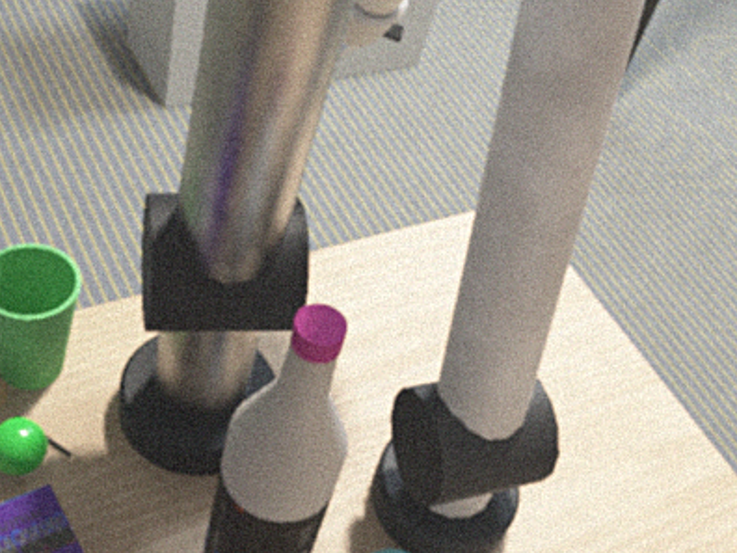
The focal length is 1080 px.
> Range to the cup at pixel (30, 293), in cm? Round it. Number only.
88
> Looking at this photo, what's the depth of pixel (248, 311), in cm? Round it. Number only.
74
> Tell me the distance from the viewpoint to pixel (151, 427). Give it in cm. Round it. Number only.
84
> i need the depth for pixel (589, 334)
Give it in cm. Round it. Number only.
106
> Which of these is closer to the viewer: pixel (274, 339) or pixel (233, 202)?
pixel (233, 202)
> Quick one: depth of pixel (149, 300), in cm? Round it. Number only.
72
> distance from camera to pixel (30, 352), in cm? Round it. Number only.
84
